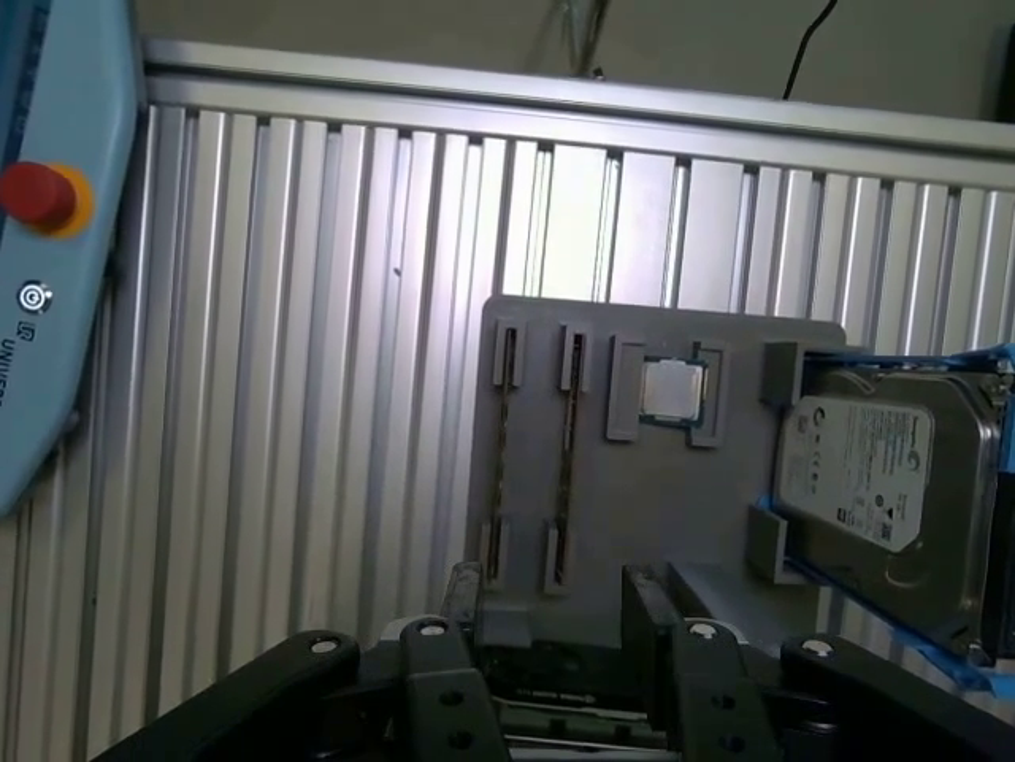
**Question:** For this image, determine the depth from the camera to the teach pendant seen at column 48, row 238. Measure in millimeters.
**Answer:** 309 mm

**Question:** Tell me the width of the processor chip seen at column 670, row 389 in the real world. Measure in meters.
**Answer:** 0.032 m

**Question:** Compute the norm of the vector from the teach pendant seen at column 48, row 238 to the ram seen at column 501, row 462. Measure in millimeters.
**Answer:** 257 mm

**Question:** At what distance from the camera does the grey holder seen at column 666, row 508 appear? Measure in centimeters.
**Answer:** 35.5 cm

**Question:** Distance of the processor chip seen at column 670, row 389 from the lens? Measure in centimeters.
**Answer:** 34.4 cm

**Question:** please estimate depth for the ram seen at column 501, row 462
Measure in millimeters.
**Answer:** 349 mm

